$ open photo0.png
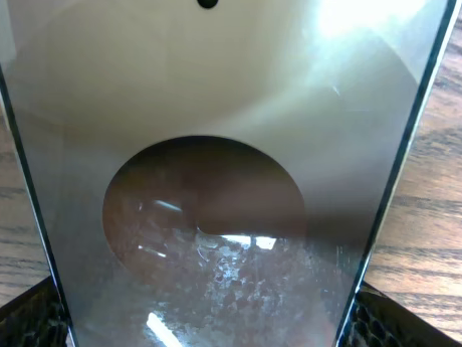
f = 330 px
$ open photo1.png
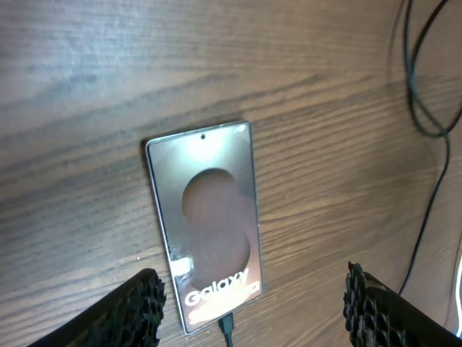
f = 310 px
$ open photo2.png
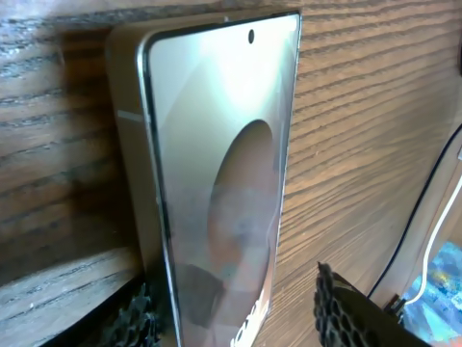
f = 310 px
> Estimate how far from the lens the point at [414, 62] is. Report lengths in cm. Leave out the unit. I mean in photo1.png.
32.6
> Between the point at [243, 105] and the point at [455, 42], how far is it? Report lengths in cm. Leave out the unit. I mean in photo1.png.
31.9
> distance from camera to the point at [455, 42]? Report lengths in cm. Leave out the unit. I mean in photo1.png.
36.3
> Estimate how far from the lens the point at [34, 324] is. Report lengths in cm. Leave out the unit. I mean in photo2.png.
9.3
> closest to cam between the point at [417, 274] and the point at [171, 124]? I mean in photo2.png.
point at [171, 124]
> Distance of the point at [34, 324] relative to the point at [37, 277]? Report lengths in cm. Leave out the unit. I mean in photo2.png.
1.7
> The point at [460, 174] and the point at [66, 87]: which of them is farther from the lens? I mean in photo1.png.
point at [460, 174]
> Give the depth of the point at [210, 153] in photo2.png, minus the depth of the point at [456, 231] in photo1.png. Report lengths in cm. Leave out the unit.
-44.3
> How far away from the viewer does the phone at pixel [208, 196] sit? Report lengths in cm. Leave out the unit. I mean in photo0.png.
7.2
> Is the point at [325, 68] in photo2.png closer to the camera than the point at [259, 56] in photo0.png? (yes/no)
No.
